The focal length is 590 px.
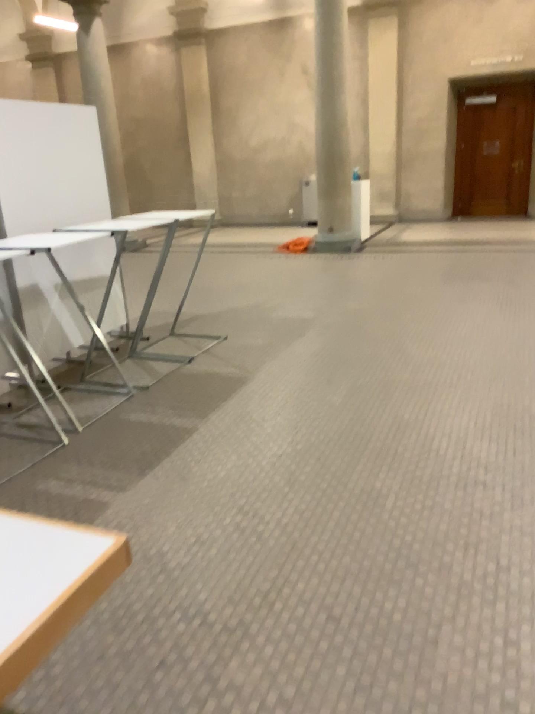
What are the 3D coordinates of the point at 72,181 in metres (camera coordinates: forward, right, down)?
(4.51, -1.49, -1.29)

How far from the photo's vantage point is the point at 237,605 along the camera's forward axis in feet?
6.74

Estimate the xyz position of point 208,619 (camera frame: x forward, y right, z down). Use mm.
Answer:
(1990, -194, 915)

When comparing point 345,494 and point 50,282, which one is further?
point 50,282

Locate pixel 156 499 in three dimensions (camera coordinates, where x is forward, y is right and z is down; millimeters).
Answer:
(2723, -511, 696)

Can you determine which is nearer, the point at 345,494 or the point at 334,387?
the point at 345,494

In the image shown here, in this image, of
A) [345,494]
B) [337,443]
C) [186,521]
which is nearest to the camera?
[186,521]

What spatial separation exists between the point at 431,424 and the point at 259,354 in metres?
1.67

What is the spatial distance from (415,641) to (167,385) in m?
2.65

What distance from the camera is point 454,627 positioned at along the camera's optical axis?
1904 mm

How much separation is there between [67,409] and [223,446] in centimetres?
104

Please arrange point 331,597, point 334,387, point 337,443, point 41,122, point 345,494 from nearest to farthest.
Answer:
point 331,597, point 345,494, point 337,443, point 334,387, point 41,122

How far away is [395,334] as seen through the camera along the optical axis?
4762mm

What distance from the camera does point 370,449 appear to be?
3.10m

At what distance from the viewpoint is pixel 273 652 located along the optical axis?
6.03 feet

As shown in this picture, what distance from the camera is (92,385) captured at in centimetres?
418

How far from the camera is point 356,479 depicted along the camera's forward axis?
282cm

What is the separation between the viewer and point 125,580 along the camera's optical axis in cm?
221

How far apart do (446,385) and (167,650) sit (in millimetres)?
2553

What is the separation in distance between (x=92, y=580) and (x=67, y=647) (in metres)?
1.02

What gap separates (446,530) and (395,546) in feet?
0.81

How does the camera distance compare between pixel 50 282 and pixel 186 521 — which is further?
pixel 50 282

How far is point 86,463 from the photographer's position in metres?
3.09
